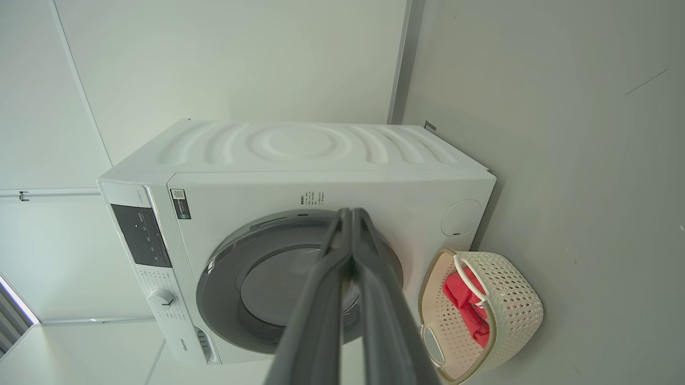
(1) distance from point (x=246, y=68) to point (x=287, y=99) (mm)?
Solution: Approx. 163 millimetres
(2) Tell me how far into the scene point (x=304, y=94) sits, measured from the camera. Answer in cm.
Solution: Approx. 97.0 centimetres
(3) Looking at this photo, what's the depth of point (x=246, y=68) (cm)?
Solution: Approx. 90.1 centimetres
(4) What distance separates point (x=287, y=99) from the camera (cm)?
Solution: Approx. 97.0 centimetres
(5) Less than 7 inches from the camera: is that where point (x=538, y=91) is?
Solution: No
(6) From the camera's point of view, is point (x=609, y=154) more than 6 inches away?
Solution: Yes
